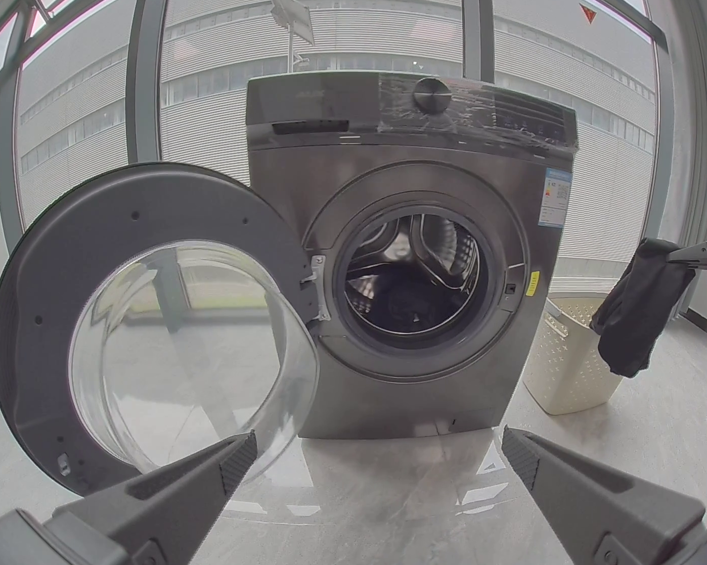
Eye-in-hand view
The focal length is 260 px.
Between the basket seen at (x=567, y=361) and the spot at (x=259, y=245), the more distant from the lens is the basket seen at (x=567, y=361).
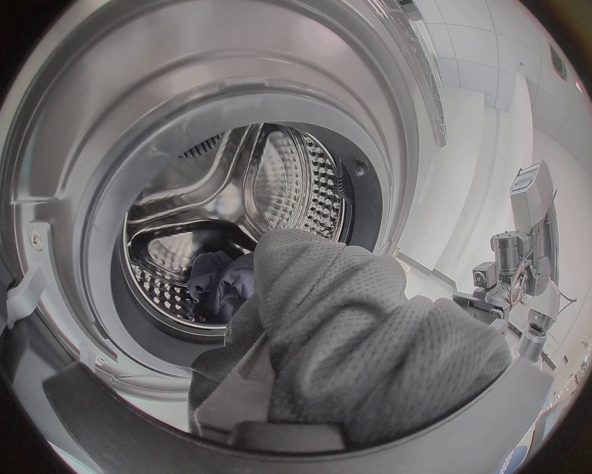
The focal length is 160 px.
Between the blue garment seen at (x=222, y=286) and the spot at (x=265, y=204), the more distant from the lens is the spot at (x=265, y=204).
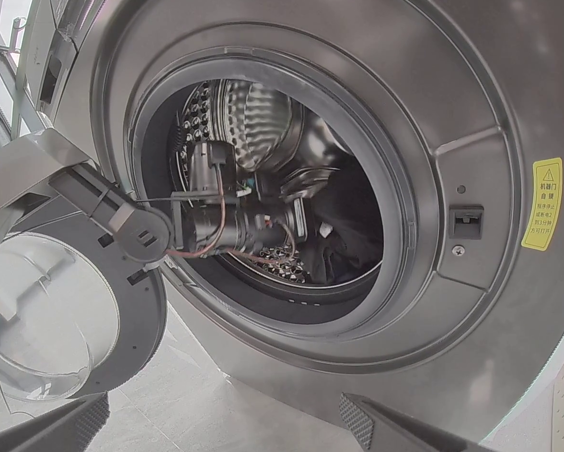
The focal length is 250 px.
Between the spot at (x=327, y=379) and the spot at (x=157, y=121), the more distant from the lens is the spot at (x=327, y=379).
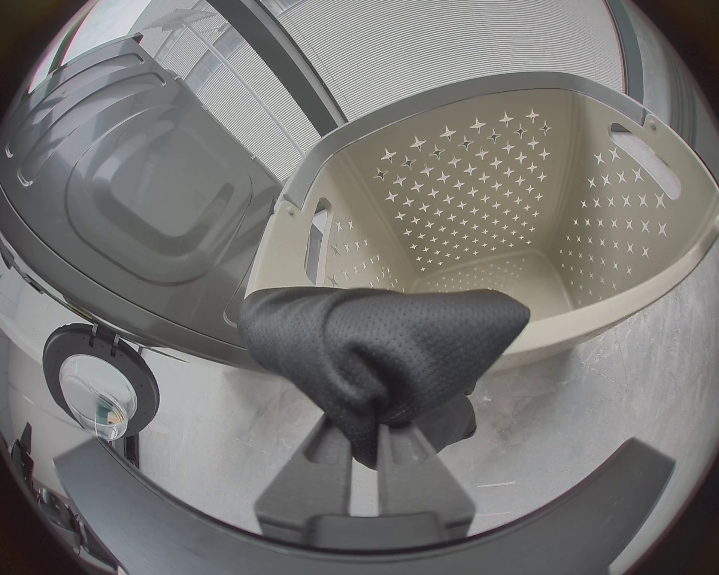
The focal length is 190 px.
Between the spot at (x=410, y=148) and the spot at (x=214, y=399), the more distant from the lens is the spot at (x=214, y=399).
